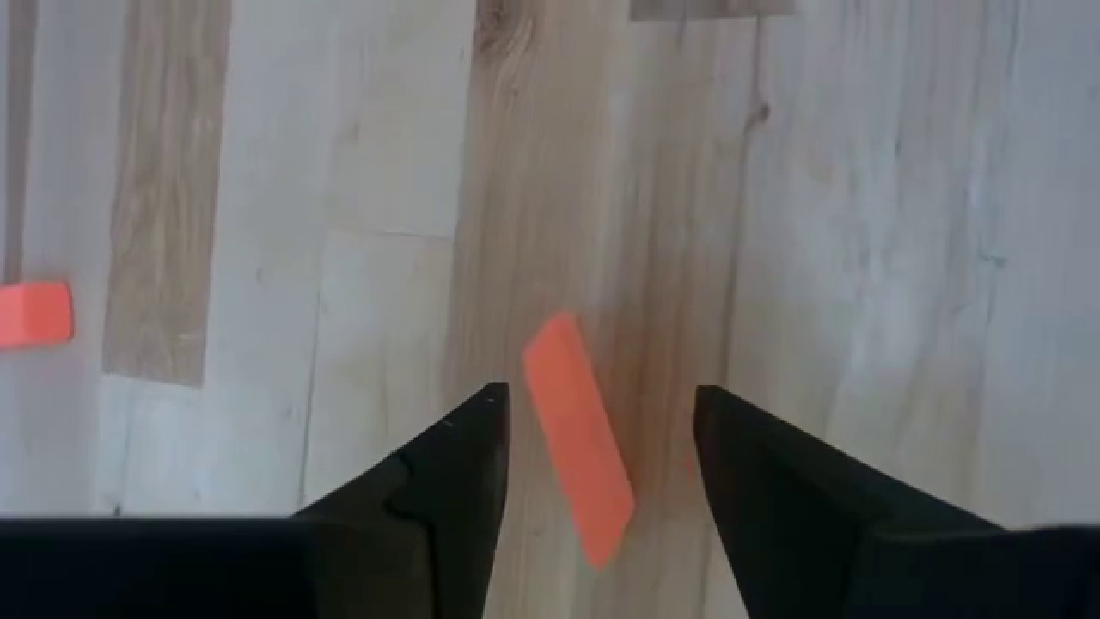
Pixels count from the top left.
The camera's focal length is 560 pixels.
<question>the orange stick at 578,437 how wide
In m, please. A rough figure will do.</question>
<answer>Approx. 0.02 metres.</answer>
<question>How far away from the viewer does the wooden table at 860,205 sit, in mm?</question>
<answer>Approx. 129 millimetres.</answer>
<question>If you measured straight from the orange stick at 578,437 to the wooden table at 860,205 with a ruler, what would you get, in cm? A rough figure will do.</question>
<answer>Approx. 9 centimetres.</answer>
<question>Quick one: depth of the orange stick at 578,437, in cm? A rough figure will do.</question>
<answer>Approx. 15 centimetres.</answer>
